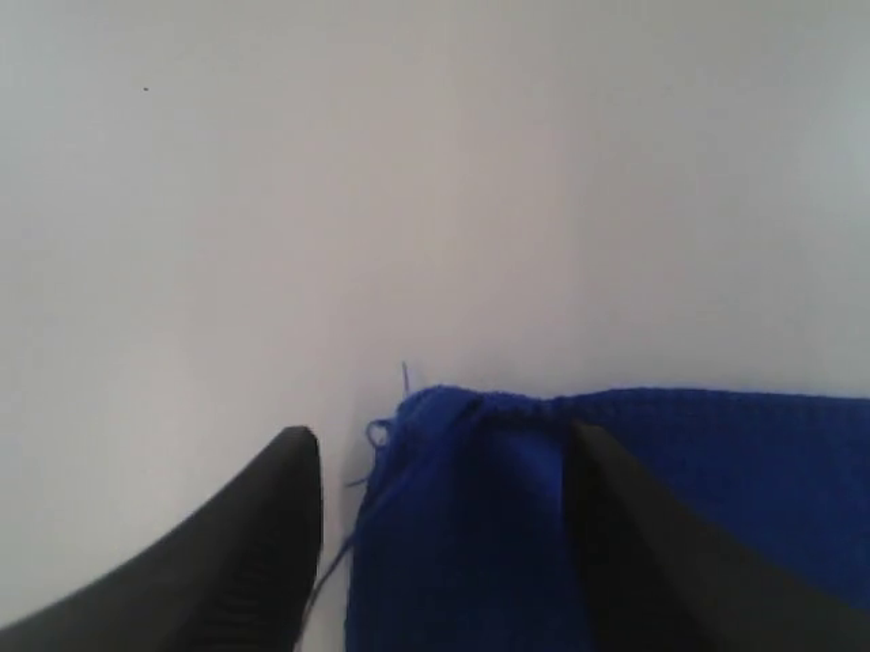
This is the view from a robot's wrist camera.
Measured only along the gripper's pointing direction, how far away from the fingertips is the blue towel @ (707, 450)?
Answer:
2.5 centimeters
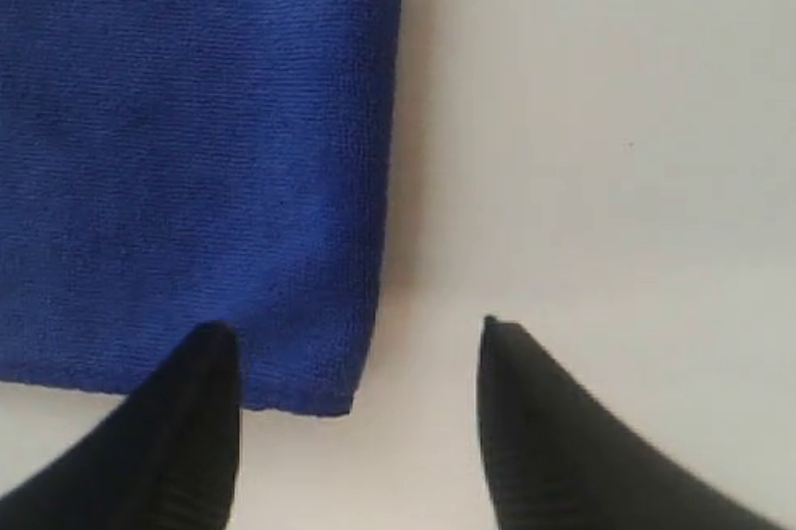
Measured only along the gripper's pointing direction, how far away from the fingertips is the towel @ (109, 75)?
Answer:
7.9 centimeters
